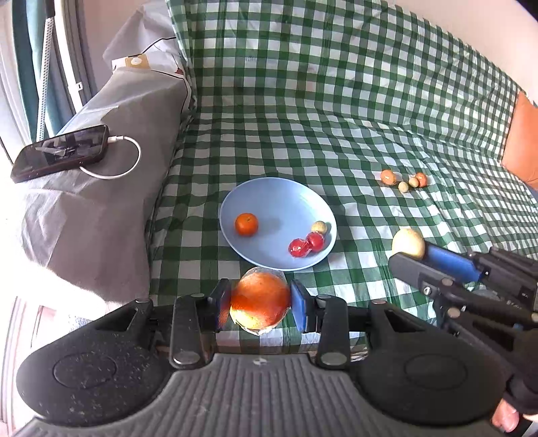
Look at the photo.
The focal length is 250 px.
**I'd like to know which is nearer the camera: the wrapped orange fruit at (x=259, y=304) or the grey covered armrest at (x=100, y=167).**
The wrapped orange fruit.

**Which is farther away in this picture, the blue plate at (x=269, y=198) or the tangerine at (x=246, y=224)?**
The blue plate.

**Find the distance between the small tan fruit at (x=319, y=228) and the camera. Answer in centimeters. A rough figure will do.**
Approximately 41 cm.

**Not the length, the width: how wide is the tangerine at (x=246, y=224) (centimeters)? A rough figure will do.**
Approximately 4 cm.

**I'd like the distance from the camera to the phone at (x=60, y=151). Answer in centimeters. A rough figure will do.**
Approximately 25 cm.

